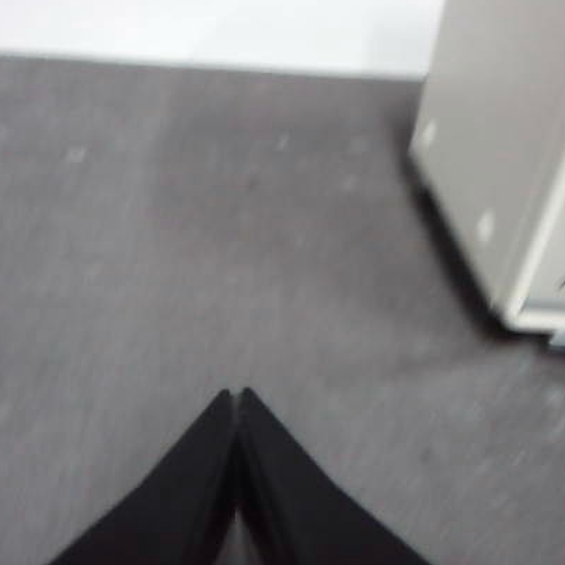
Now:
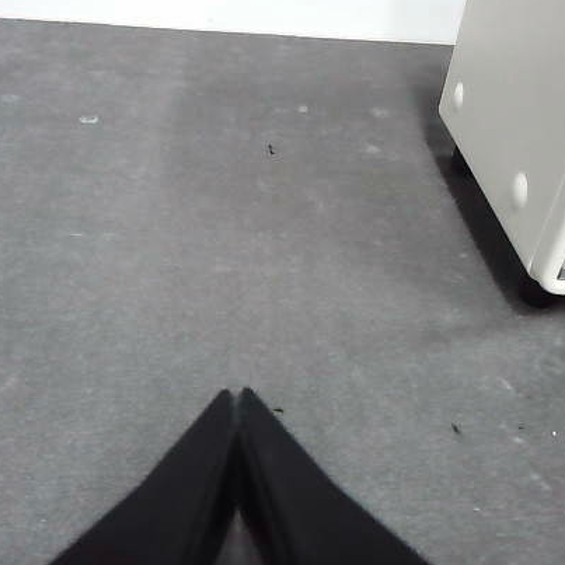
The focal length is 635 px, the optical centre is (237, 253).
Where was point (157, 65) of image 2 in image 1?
[142, 100]
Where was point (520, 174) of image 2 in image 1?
[487, 212]
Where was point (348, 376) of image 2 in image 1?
[326, 404]
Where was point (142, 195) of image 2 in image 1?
[128, 229]
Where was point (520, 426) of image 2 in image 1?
[488, 451]
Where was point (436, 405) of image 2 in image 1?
[409, 431]
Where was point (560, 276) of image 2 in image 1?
[522, 308]
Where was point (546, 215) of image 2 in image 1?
[508, 250]
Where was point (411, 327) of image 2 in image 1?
[385, 356]
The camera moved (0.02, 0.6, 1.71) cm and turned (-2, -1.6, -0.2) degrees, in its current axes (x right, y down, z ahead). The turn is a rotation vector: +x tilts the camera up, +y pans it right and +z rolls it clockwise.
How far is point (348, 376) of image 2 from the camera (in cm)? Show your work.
Match in image 1: (326, 404)
Lens distortion: small
With the camera's turn undone = (326, 404) rotated by (2, 1.6, 0.2) degrees = (343, 382)
Parallax in y = 382 − 376 = 6 px, too small to triangulate
Depth ≈ 29.0 cm
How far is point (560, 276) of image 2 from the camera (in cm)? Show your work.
Match in image 1: (522, 308)
Lens distortion: small
With the camera's turn undone = (522, 308) rotated by (2, 1.6, 0.2) degrees = (543, 287)
Parallax in x = 543 − 560 = -17 px
Pixels from centre = 543 − 237 = 306 px
Depth = (focal length × move right − pixels from centre × move ahead) / parallax = (635 × 0.02 − 306 × 1.71) / (-17) = (12.7 − 523.26) / (-17) = -510.56 / (-17) = 30.0 cm
